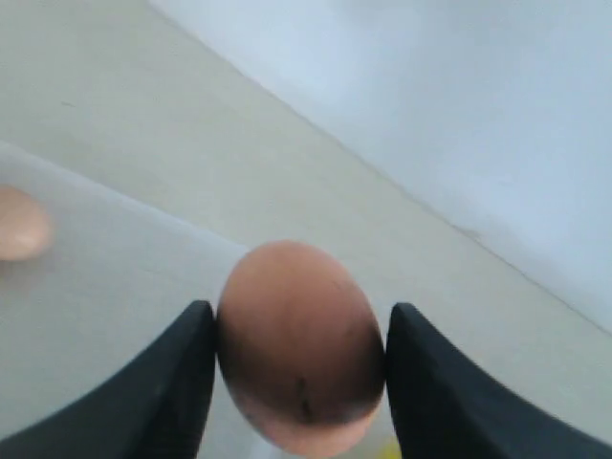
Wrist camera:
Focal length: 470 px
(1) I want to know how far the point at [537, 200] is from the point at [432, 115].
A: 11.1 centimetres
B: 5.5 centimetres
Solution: A: 11.1 centimetres
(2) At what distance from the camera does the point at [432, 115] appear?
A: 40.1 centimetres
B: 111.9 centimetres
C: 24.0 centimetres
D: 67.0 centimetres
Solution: A: 40.1 centimetres
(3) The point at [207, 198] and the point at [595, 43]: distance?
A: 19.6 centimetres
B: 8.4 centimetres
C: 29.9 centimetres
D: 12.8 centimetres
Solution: C: 29.9 centimetres
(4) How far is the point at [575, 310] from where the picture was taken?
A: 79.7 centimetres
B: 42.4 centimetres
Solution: B: 42.4 centimetres
